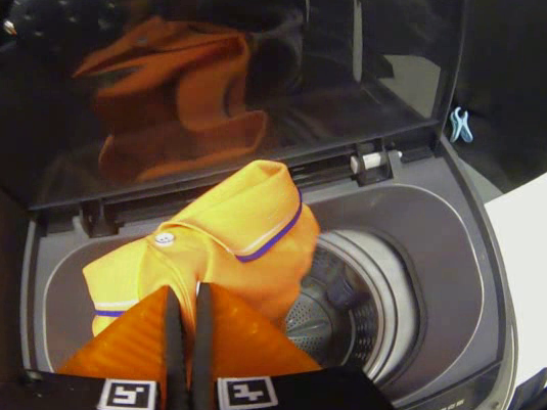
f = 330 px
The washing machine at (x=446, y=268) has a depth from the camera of 25 centimeters.
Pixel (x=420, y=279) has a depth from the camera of 27 centimeters.
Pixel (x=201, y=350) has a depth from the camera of 10 centimeters.
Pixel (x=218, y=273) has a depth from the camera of 15 centimeters.
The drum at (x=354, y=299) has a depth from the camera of 31 centimeters.
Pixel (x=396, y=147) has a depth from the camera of 29 centimeters.
